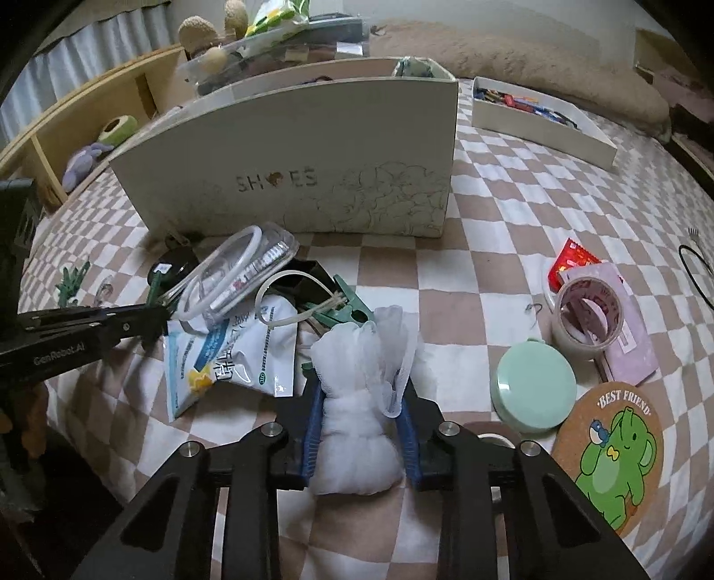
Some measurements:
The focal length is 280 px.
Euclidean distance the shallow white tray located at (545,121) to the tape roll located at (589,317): 356 millimeters
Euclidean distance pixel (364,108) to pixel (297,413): 152 millimeters
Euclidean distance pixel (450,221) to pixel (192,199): 216 millimeters
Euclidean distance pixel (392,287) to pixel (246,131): 140 millimeters
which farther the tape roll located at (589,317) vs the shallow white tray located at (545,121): The shallow white tray
